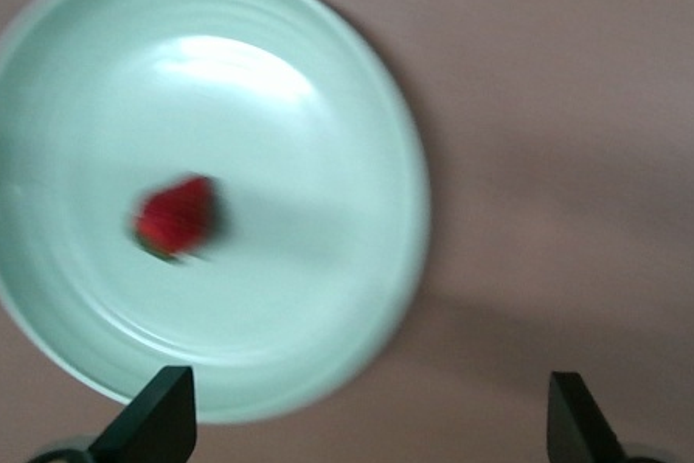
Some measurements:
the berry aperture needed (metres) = 0.038
